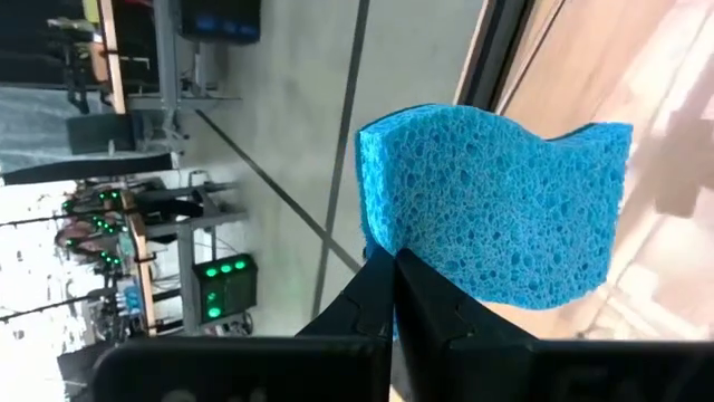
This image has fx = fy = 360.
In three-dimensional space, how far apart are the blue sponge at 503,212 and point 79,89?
3.48 metres.
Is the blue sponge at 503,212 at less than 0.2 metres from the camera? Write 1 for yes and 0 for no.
1
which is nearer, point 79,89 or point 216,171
Point 79,89.
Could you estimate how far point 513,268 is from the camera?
0.13 metres.
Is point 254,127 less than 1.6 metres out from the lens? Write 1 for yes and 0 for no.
0
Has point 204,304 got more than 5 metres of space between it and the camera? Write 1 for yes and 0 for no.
0
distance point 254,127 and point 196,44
0.75 metres.
